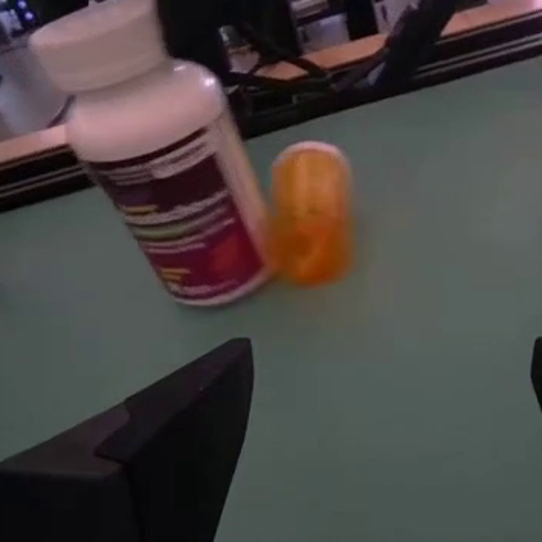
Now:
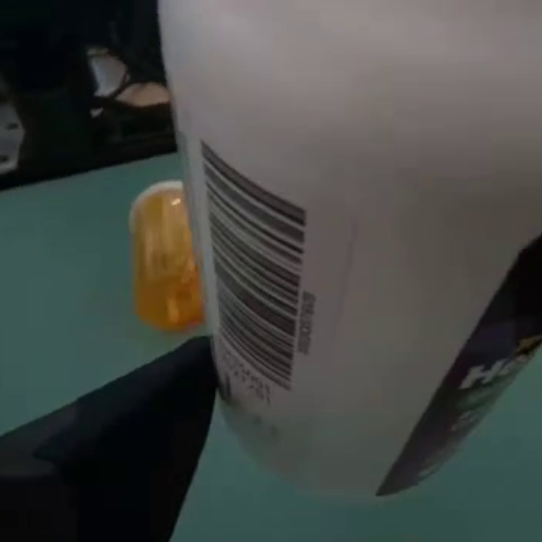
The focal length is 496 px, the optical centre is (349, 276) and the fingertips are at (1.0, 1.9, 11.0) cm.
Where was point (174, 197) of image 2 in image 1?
[323, 153]
